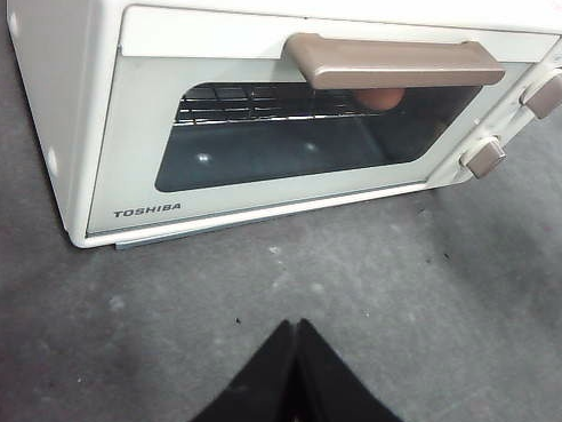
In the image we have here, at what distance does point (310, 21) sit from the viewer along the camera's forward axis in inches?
9.23

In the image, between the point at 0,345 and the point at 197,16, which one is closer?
the point at 197,16

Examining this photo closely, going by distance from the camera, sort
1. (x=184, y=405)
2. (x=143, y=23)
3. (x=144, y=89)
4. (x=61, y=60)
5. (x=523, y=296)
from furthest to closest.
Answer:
(x=523, y=296), (x=184, y=405), (x=61, y=60), (x=144, y=89), (x=143, y=23)

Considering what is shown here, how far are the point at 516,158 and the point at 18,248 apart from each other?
21.20 inches

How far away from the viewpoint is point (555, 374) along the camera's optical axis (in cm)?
43.8

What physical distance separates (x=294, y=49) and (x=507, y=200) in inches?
16.16

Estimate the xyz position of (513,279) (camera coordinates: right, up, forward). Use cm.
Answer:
(22.1, -6.5, 48.9)

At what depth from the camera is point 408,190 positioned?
459mm

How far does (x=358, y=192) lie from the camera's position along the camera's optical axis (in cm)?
42.8

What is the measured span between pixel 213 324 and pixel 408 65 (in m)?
0.21

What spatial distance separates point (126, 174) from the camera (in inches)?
11.05

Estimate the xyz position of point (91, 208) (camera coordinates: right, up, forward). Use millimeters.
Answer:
(-106, 1, 295)

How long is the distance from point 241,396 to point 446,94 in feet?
1.08

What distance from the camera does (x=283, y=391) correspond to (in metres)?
0.10

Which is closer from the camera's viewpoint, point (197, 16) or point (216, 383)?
point (197, 16)

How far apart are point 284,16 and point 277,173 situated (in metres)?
0.14

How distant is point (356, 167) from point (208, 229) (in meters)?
0.12

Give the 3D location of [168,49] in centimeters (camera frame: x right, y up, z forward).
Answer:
(-4.6, 6.6, 21.6)

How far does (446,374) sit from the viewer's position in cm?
39.5

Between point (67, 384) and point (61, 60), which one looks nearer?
point (61, 60)

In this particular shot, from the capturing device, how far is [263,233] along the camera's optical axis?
1.347 feet

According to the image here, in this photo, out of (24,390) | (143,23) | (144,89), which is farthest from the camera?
(24,390)

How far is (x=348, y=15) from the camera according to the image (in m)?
0.24
